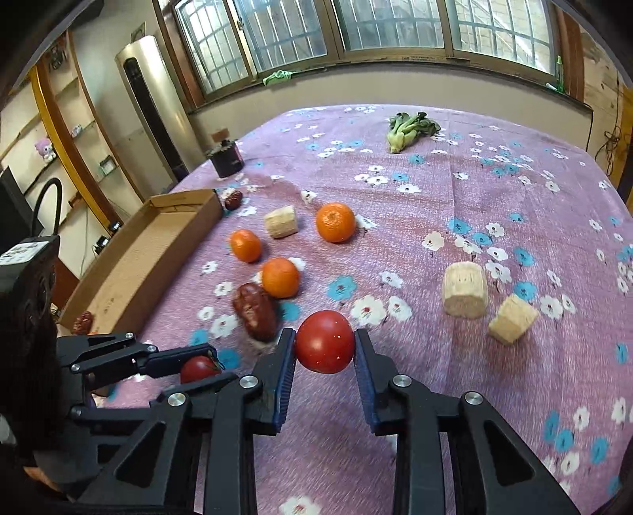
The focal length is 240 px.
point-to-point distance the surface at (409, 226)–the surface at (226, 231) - 213 millimeters
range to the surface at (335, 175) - 313 millimeters
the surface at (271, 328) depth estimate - 171 millimeters
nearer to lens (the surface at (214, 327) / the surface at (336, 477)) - The surface at (336, 477)
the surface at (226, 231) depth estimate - 284 millimeters
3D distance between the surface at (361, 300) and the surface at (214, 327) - 129 millimeters
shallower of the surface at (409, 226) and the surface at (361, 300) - The surface at (361, 300)
